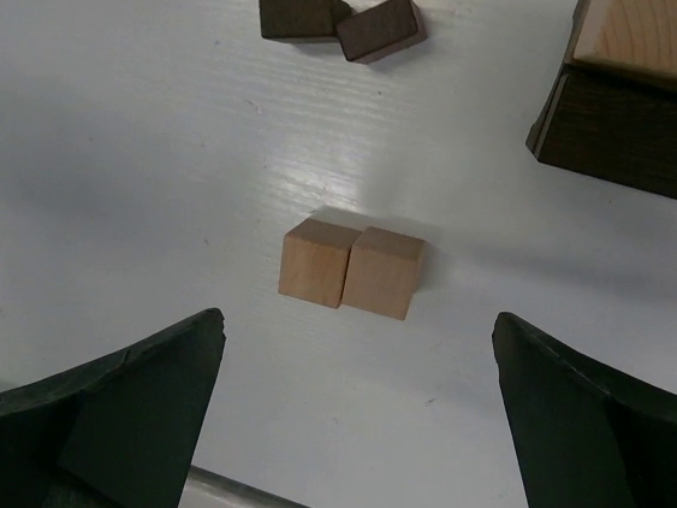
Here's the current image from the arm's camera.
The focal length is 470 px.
Would the light tan block @ column 318, row 248 make it through a 2 inches-wide passage?
Yes.
Which of the plain block @ column 654, row 25 and the small dark brown block @ column 386, row 29 is the camera farther from?
The small dark brown block.
Guess how far the light tan block @ column 318, row 248 is from the lens.
8.2 inches.
